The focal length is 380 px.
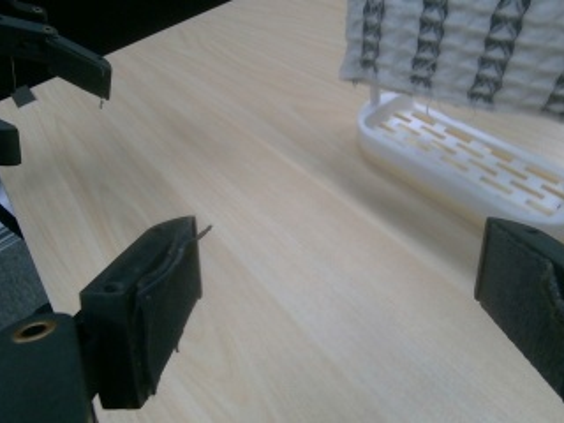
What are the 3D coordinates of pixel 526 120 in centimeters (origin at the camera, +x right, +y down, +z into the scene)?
(19.3, -7.2, 29.1)

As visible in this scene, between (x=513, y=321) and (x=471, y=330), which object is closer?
(x=513, y=321)

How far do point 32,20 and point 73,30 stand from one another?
0.70 meters

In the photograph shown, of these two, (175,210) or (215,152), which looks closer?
(175,210)

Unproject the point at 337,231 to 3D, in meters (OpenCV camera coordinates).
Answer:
(0.037, 0.013, 0.252)

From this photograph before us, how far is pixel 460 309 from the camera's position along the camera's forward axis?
0.667 feet

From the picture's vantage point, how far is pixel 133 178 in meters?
0.32

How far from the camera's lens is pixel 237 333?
0.22 m

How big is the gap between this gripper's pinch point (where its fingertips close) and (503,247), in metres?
0.04

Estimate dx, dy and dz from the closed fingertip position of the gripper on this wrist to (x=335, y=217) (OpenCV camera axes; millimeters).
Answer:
(22, -2, 149)

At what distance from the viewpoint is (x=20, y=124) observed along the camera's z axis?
41.1 centimetres

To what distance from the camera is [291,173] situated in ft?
0.97

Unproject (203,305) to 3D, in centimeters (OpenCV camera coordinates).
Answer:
(-4.7, 5.7, 23.2)

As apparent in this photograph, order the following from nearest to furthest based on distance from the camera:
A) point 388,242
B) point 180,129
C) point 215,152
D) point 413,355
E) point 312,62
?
point 413,355, point 388,242, point 215,152, point 180,129, point 312,62

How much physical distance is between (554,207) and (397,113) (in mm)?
132

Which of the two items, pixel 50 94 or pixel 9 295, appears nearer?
pixel 50 94

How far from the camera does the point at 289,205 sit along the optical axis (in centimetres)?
27.4

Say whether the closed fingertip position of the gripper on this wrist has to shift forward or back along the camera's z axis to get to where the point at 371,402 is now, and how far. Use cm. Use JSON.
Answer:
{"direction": "forward", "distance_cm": 7.0}

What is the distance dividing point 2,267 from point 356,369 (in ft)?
4.14

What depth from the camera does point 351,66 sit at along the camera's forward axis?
0.23 metres

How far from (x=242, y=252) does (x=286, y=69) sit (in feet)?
0.75

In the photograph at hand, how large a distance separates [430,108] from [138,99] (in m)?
0.29

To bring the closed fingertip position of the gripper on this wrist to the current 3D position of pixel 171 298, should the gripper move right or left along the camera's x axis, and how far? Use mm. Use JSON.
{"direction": "left", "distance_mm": 37}

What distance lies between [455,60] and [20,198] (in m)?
0.34

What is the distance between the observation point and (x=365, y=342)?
0.20 metres

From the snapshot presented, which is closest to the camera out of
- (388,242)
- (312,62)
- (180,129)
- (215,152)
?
(388,242)

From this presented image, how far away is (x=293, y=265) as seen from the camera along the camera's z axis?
0.24 metres
